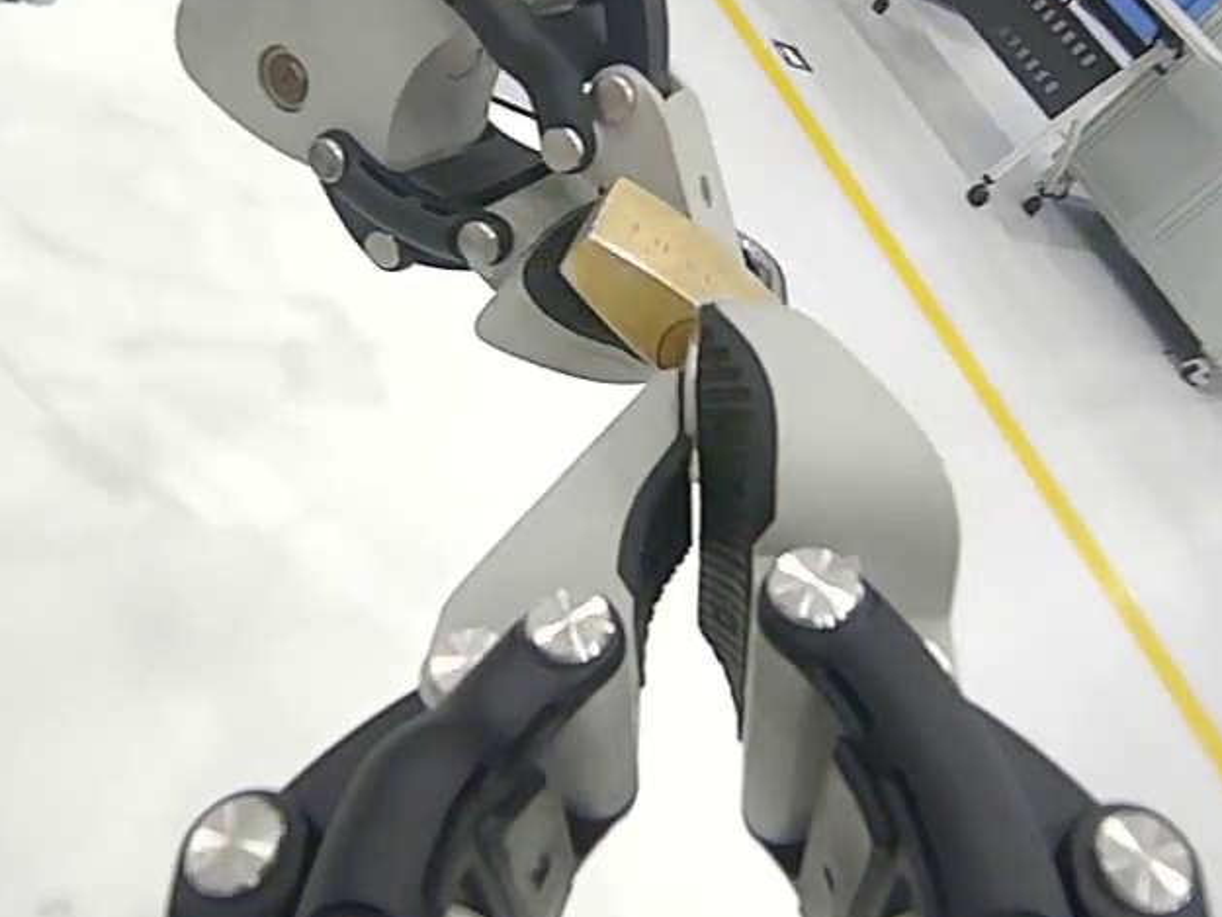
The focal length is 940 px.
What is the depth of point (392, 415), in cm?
36.6
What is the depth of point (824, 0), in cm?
326.2
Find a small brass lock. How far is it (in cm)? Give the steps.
Pixel: (654, 264)
Edge pixels: (606, 328), (706, 229)
Size in the image = sqrt((706 - 606)^2 + (328 - 229)^2) = 141 px
Actual size: about 2.5 cm
Distance = focal length * actual size / size in the image = 940 * 2.5 / 141 = 16.7 cm
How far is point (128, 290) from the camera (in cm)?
33.8
